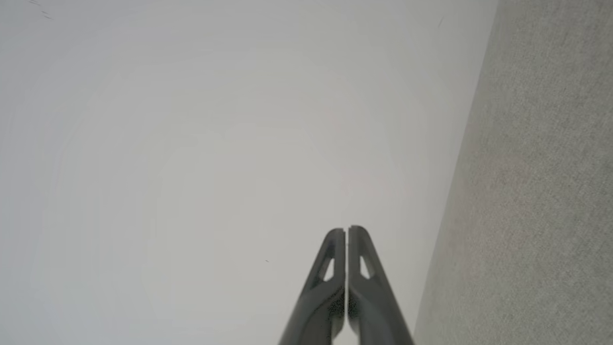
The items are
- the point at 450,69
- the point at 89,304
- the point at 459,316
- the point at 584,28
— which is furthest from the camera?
the point at 89,304

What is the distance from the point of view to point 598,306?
0.16 m

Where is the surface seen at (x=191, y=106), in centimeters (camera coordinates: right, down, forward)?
(-18.2, -10.5, 54.1)

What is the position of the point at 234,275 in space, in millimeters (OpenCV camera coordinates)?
(-137, 197, 633)

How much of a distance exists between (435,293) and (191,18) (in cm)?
55.0

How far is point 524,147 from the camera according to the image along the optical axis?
234 mm

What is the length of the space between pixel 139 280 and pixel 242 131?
36.2 centimetres

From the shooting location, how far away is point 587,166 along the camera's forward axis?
0.551ft

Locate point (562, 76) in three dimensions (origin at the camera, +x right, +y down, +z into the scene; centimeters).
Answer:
(16.4, -6.2, 19.2)

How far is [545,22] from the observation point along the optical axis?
8.39 inches

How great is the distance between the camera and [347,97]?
521 mm

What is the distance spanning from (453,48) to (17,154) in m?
0.74

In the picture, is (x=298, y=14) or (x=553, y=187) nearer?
(x=553, y=187)

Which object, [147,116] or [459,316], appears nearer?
[459,316]

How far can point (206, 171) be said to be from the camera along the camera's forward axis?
57.4 centimetres

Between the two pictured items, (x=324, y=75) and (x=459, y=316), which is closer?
(x=459, y=316)

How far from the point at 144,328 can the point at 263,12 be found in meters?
0.64

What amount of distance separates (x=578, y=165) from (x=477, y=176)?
149mm

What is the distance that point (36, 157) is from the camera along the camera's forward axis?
58.4cm

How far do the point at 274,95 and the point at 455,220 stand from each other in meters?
0.33

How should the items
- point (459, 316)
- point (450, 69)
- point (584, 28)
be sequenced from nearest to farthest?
point (584, 28), point (459, 316), point (450, 69)

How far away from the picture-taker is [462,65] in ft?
1.60

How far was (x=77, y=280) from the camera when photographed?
2.161 ft
